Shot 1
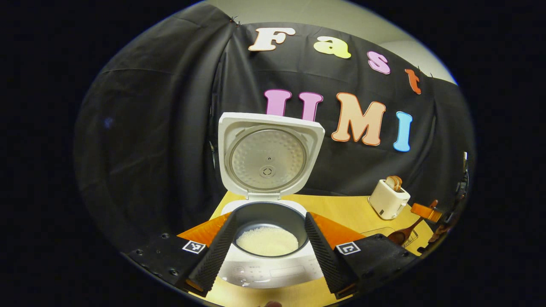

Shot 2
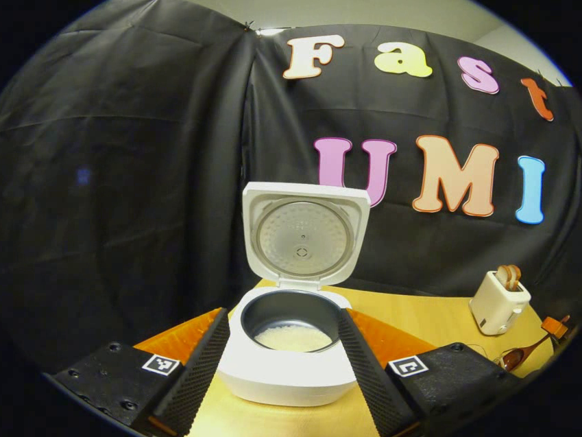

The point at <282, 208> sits 38.2 centimetres from the camera.
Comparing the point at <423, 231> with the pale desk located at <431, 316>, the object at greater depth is the point at <423, 231>.
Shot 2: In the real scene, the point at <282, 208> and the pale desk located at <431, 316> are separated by 58.8 centimetres, point to point.
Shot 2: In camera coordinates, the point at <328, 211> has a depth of 37.1 centimetres.
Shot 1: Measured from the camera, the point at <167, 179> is 45.7 centimetres away.
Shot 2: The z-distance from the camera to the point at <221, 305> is 84.2 centimetres.
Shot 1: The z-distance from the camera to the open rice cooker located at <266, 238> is 30.5 centimetres.
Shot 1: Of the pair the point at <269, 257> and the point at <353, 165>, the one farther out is the point at <353, 165>.
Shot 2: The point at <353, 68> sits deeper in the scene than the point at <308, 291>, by 19.2 centimetres.
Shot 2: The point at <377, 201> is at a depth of 71.6 centimetres.
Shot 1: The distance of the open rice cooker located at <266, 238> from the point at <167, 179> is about 49.0 centimetres.
